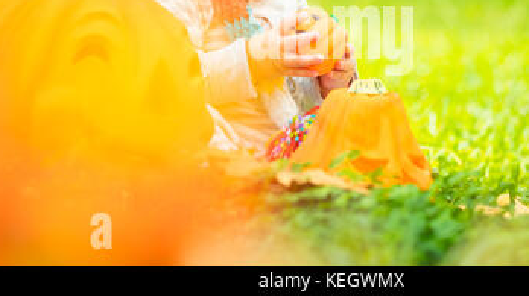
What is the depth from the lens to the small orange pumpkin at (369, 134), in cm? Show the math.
Edges: (289, 160), (427, 160)
True size across the view: about 15.4 cm
Apparent size = 427 - 289 = 138 px
Focal length: about 2250 px
Distance from the camera = focal length * true size / apparent size = 2250 * 15.4 / 138 = 251.1 cm
